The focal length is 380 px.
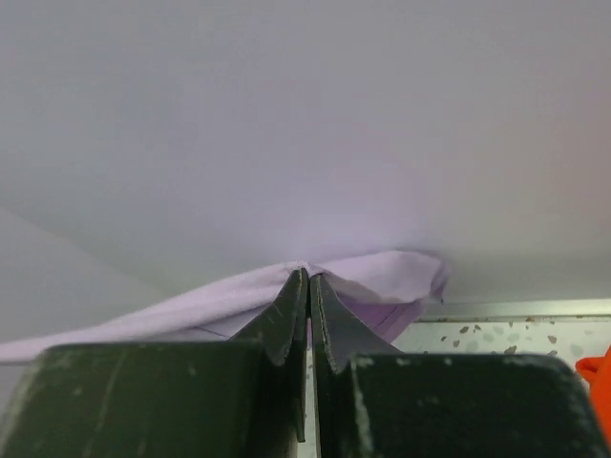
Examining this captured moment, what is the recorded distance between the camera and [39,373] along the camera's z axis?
0.106 feet

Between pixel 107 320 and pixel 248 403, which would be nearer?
pixel 248 403

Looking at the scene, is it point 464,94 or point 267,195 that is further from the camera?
point 267,195

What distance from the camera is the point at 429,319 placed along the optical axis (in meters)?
0.58

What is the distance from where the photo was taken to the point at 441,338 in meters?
0.55

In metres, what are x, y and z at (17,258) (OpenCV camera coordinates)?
(-0.587, 0.046, 0.737)

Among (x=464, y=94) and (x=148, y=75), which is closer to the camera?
(x=464, y=94)

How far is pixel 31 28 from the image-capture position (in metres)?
0.30

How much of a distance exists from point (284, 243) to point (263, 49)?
298mm

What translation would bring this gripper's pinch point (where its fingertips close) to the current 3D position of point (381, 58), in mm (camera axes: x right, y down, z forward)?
(47, -136, 100)

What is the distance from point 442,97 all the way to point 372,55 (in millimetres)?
58

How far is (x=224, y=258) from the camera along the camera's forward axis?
62.3 centimetres

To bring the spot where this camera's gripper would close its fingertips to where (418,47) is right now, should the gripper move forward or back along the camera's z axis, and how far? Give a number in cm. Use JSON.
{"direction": "forward", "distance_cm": 8.7}

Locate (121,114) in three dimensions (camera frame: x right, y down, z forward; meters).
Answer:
(-0.185, -0.116, 0.360)

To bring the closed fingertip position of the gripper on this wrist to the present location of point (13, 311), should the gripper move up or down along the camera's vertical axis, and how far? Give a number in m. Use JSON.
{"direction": "down", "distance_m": 0.131}

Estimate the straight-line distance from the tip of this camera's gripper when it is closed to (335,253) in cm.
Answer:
37.0

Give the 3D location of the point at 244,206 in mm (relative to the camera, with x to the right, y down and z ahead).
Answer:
(-83, -35, 459)

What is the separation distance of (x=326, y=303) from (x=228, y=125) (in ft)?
0.90

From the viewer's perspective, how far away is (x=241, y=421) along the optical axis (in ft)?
0.11

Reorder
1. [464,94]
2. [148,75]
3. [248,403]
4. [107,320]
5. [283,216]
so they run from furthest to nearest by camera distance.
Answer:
[107,320], [283,216], [148,75], [464,94], [248,403]

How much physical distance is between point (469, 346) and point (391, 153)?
1.101ft

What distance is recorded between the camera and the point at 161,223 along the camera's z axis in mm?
562

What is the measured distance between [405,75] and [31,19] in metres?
0.29

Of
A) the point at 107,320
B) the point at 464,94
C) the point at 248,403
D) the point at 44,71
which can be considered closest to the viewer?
the point at 248,403

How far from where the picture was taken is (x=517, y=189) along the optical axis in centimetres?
32.8

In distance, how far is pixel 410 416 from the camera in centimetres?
3.0

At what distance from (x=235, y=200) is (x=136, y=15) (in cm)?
22.3
